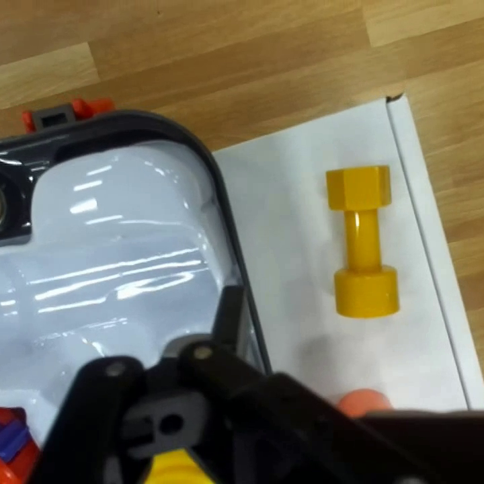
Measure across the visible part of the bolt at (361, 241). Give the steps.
Actual span: about 6.7 cm
Opposite edges: (357, 167), (367, 318)
Apparent span = sqrt((367 - 357)^2 + (318 - 167)^2) = 151 px
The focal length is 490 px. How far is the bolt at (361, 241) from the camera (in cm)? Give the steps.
Distance = focal length * actual span / apparent span = 490 * 6.7 / 151 = 21.7 cm
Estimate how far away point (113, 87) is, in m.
0.331
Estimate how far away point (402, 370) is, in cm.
25.0
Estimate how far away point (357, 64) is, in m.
0.332
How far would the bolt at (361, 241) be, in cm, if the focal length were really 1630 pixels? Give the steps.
Distance = focal length * actual span / apparent span = 1630 * 6.7 / 151 = 72.3 cm
